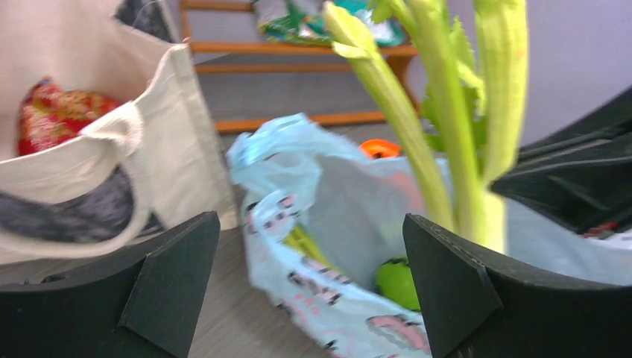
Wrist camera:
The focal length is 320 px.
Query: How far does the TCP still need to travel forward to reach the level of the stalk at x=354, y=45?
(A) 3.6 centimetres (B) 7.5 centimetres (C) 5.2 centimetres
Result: B
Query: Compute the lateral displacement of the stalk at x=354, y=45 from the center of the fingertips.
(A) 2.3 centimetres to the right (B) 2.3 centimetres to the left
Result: A
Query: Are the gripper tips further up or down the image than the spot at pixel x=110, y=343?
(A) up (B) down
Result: A
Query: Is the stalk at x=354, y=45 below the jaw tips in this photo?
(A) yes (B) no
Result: B
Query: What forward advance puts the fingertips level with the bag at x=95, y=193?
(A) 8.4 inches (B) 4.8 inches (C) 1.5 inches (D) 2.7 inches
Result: D
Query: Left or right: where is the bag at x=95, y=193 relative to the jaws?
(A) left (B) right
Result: A
